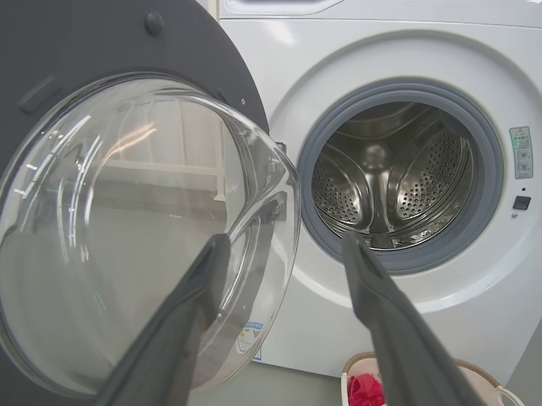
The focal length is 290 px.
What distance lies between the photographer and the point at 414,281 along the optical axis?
0.497 metres

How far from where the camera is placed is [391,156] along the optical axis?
706mm

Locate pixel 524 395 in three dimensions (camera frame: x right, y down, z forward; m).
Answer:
(0.529, 0.405, 0.566)

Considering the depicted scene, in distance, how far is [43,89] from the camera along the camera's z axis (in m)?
0.144

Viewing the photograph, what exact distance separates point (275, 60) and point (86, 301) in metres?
0.366

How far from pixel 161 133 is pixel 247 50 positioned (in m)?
0.257

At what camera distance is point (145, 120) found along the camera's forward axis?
203mm

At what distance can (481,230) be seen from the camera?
1.429 ft

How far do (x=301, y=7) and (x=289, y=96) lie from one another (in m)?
0.116

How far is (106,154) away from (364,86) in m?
0.352

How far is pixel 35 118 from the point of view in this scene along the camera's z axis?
14.3cm

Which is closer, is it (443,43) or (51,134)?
(51,134)

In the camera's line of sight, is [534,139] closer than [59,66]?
No

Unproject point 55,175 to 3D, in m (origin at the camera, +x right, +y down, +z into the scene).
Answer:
(-0.115, -0.015, 0.156)

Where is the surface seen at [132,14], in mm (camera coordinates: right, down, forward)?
(-88, -120, 181)

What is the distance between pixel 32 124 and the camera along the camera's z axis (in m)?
0.142

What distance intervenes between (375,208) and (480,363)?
405 mm

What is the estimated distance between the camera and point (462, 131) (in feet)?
1.331

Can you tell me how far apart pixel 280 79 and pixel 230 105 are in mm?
143

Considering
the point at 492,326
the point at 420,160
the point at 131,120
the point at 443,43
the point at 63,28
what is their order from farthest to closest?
the point at 420,160
the point at 492,326
the point at 443,43
the point at 131,120
the point at 63,28

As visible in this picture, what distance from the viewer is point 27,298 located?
0.152 m

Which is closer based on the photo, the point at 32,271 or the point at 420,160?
the point at 32,271

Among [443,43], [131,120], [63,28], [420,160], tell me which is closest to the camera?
[63,28]
